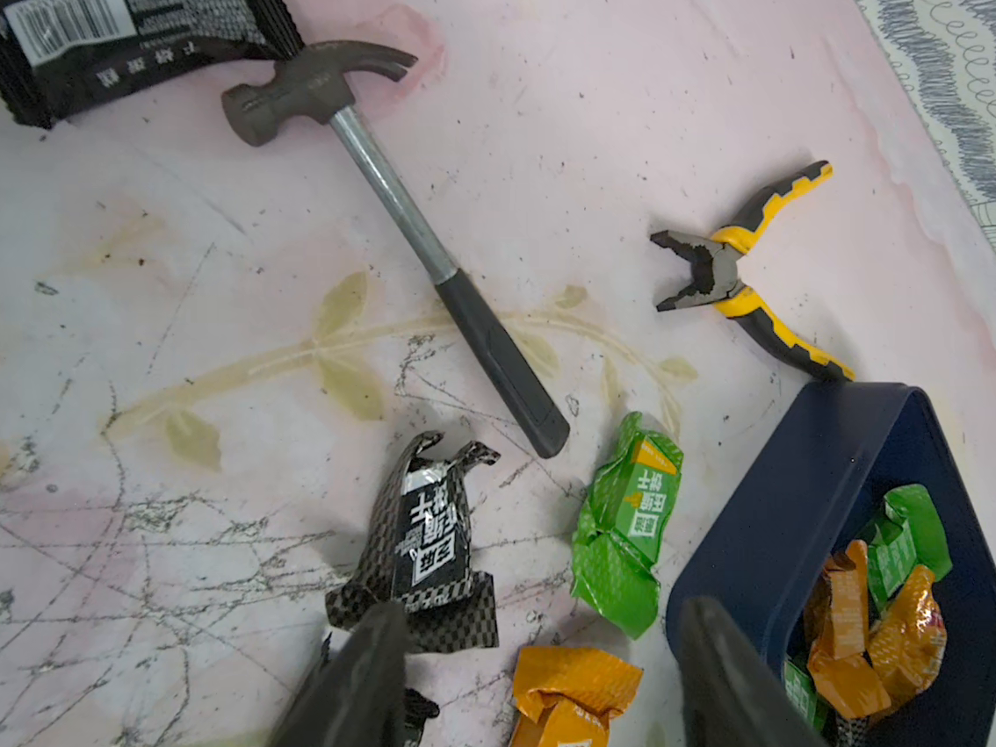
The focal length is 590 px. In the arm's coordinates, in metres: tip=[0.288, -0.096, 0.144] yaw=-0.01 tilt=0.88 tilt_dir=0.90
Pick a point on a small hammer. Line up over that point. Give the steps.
Small hammer: at (306, 90)
Going straight down, the gripper lands at: (319, 526)
Error right in the picture ≈ -0.017 m
Error up in the picture ≈ 0.131 m
Picture right, in the arm's axes = (cos(yaw), sin(yaw)) = (cos(-0.01), sin(-0.01)) = (1.000, -0.010)
Picture up, in the arm's axes = (-sin(yaw), cos(yaw)) = (0.010, 1.000)
Move = error right · picture right + error up · picture up = -0.017 · (1.000, -0.010) + 0.131 · (0.010, 1.000) = (-0.016, 0.131) m
Target = tip + move = (0.288, -0.096) + (-0.016, 0.131) = (0.272, 0.035) m
Distance to move = √((-0.016)² + 0.131²) = 0.132 m
Lined up before moving (within 0.02 m)? 0.132 ≥ 0.02, so no
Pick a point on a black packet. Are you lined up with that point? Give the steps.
Black packet: at (84, 21)
Going straight down, the gripper lands at: (319, 526)
Error right in the picture ≈ -0.074 m
Error up in the picture ≈ 0.129 m
Picture right, in the arm's axes = (cos(yaw), sin(yaw)) = (cos(-0.01), sin(-0.01)) = (1.000, -0.010)
Picture up, in the arm's axes = (-sin(yaw), cos(yaw)) = (0.010, 1.000)
Move = error right · picture right + error up · picture up = -0.074 · (1.000, -0.010) + 0.129 · (0.010, 1.000) = (-0.073, 0.130) m
Target = tip + move = (0.288, -0.096) + (-0.073, 0.130) = (0.215, 0.034) m
Distance to move = √((-0.073)² + 0.130²) = 0.149 m
Lined up (within 0.02 m)? 0.149 ≥ 0.02, so no
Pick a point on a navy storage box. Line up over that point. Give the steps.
Navy storage box: at (857, 441)
Going straight down, the gripper lands at: (319, 526)
Error right in the picture ≈ 0.245 m
Error up in the picture ≈ 0.020 m
Picture right, in the arm's axes = (cos(yaw), sin(yaw)) = (cos(-0.01), sin(-0.01)) = (1.000, -0.010)
Picture up, in the arm's axes = (-sin(yaw), cos(yaw)) = (0.010, 1.000)
Move = error right · picture right + error up · picture up = 0.245 · (1.000, -0.010) + 0.020 · (0.010, 1.000) = (0.245, 0.018) m
Target = tip + move = (0.288, -0.096) + (0.245, 0.018) = (0.533, -0.078) m
Distance to move = √(0.245² + 0.018²) = 0.246 m
Lined up before moving (within 0.02 m)? 0.246 ≥ 0.02, so no
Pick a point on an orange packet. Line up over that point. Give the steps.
Orange packet: at (576, 686)
Going straight down, the gripper lands at: (319, 526)
Error right in the picture ≈ 0.094 m
Error up in the picture ≈ -0.062 m
Picture right, in the arm's axes = (cos(yaw), sin(yaw)) = (cos(-0.01), sin(-0.01)) = (1.000, -0.010)
Picture up, in the arm's axes = (-sin(yaw), cos(yaw)) = (0.010, 1.000)
Move = error right · picture right + error up · picture up = 0.094 · (1.000, -0.010) + (-0.062) · (0.010, 1.000) = (0.093, -0.063) m
Target = tip + move = (0.288, -0.096) + (0.093, -0.063) = (0.381, -0.159) m
Distance to move = √(0.093² + (-0.063)²) = 0.112 m
Lined up before moving (within 0.02 m)? 0.112 ≥ 0.02, so no
